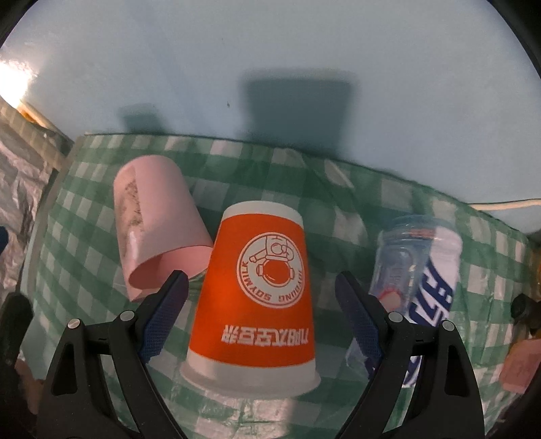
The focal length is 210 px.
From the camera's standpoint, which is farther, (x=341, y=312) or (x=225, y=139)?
(x=225, y=139)

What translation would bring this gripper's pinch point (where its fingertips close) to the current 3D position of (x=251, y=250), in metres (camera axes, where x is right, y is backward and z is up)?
(-0.007, 0.020, 0.020)

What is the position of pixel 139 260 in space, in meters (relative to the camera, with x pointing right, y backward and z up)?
(-0.075, -0.109, -0.025)

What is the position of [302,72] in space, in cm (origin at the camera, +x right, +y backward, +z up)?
(2.7, -11.6, 10.1)

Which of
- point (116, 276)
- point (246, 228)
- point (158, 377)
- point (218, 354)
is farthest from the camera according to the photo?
point (116, 276)

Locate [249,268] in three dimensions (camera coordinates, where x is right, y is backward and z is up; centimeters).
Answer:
(-0.7, -10.3, -2.5)

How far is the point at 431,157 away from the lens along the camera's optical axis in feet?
0.439

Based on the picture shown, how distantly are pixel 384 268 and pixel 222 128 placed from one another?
202 millimetres

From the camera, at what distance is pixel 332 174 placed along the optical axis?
18.7 centimetres

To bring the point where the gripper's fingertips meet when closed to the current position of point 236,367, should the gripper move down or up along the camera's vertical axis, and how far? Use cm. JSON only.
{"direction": "down", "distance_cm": 2.8}

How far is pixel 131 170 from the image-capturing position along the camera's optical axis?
5.44 inches

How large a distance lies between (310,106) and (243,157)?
8.8 cm

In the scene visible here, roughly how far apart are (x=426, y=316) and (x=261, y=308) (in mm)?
95

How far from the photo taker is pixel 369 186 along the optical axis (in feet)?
0.586

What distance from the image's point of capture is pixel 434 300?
0.274 feet

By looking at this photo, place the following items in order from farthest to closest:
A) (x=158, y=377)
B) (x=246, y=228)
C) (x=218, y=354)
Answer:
(x=158, y=377)
(x=246, y=228)
(x=218, y=354)

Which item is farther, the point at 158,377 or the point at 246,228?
the point at 158,377

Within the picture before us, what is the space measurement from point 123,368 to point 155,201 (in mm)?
110

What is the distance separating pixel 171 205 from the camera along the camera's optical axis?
0.134 meters

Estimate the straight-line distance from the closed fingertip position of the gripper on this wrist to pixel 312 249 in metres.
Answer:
0.058

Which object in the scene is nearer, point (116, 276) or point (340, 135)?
point (340, 135)

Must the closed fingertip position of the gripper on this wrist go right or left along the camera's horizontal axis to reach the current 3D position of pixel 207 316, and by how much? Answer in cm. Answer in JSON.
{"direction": "left", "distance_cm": 2.9}

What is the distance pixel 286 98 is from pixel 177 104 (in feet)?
0.391

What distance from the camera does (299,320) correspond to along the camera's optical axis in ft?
0.309

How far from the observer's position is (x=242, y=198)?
0.193 meters

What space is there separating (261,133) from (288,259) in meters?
0.141

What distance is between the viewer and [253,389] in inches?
2.67
